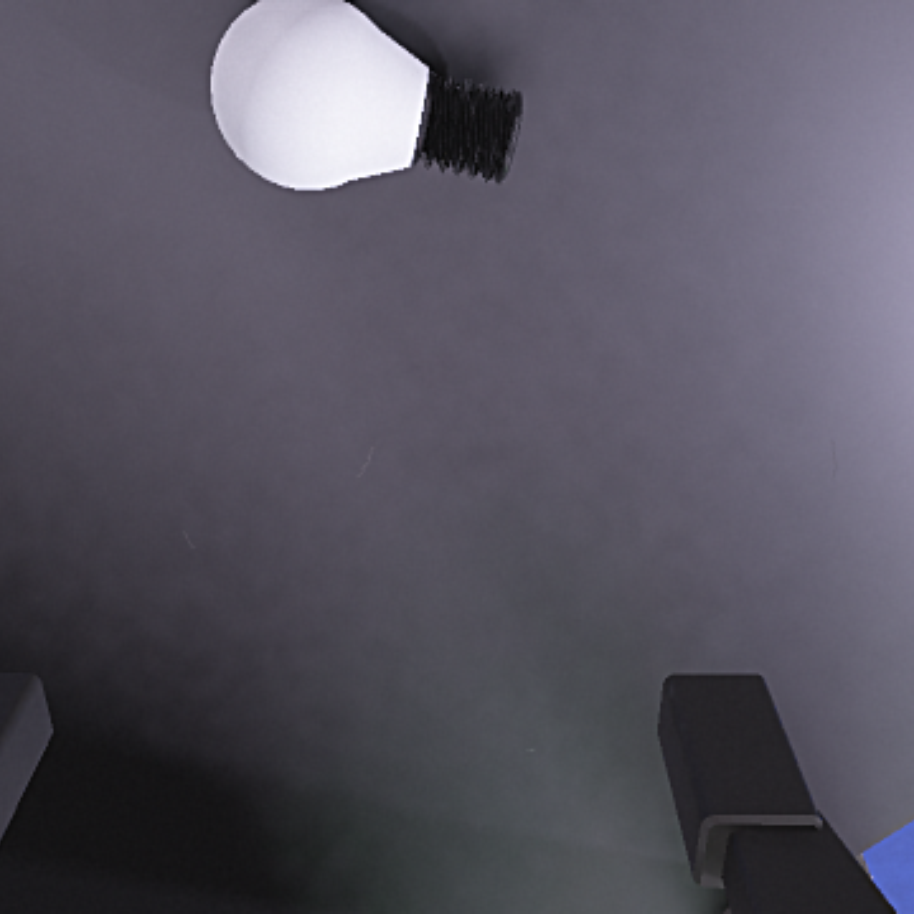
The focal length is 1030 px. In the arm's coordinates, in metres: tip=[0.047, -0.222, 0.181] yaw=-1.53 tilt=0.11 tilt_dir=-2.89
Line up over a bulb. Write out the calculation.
Bulb: pixel (349, 100)
Where the gripper would land: (400, 115)
Error right in the image ≈ -0.012 m
Error up in the image ≈ 0.005 m
Image right, in the arm's axes = (cos(yaw), sin(yaw)) = (cos(-1.53), sin(-1.53)) = (0.041, -0.999)
Image up, in the arm's axes = (-sin(yaw), cos(yaw)) = (0.999, 0.041)
Move = error right × image right + error up × image up = -0.012 × (0.041, -0.999) + 0.005 × (0.999, 0.041) = (0.005, 0.012) m
Goal = tip + move = (0.047, -0.222) + (0.005, 0.012) = (0.052, -0.210) m
Distance to move = √(0.005² + 0.012²) = 0.013 m
Lined up to begin with (within 0.02 m)? 0.013 < 0.02, so yes
